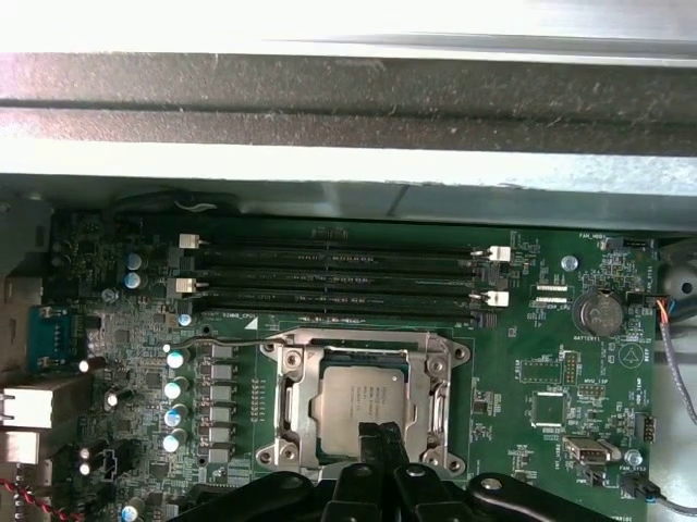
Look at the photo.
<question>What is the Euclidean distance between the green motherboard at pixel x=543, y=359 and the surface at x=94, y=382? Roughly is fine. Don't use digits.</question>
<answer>twenty-three centimetres</answer>
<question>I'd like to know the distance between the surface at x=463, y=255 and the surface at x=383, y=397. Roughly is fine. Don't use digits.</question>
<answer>eight centimetres</answer>
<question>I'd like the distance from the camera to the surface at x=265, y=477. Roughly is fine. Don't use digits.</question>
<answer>ten centimetres</answer>
